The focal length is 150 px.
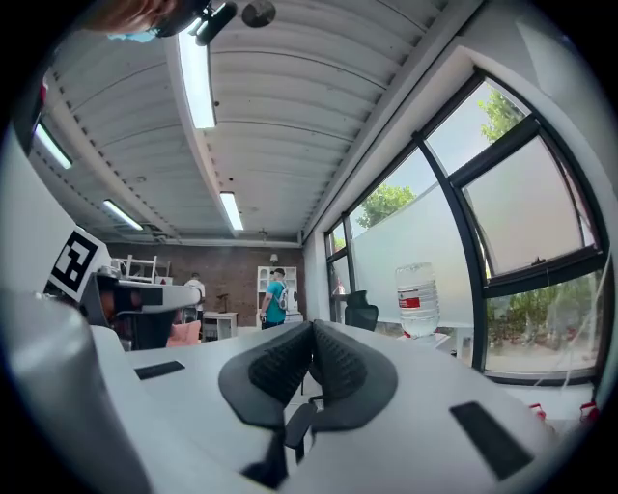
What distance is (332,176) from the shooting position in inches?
94.48

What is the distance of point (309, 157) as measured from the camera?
6.568 ft

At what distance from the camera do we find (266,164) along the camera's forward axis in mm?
2048

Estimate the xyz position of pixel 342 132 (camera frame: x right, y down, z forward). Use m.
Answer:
(0.417, -1.542, 1.607)

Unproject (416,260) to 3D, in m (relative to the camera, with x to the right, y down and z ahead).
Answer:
(1.181, 0.134, 1.417)

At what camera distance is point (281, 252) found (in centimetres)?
469.2

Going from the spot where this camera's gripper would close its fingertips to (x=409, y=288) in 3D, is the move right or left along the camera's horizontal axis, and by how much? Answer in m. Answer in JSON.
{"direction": "right", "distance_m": 0.603}

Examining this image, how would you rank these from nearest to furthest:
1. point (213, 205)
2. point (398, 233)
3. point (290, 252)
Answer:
point (398, 233) → point (213, 205) → point (290, 252)

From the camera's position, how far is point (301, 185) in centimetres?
260.6

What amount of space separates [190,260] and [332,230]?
4405 millimetres

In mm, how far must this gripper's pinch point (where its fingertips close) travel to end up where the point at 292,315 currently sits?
3730

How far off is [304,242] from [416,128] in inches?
159.81

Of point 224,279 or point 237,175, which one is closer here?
point 237,175

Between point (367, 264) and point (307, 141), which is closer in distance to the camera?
point (307, 141)

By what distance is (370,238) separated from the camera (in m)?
2.222

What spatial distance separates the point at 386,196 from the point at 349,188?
623mm

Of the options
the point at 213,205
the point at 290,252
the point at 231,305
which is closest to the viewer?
the point at 213,205

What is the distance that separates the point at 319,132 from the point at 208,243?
14.112 ft

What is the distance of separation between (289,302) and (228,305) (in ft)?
7.894

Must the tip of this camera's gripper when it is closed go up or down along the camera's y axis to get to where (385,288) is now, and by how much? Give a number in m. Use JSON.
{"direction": "down", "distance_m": 0.506}

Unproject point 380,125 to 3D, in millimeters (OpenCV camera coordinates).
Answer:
(802, -1410, 1277)

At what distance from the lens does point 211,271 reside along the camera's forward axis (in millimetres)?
3920

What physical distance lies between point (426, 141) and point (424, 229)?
0.980 metres

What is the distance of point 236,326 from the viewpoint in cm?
358.3

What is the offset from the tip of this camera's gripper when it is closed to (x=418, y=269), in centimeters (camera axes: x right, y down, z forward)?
(68.1, 7.6, 68.1)

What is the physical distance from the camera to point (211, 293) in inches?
147.66

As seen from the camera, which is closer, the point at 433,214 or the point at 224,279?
the point at 433,214
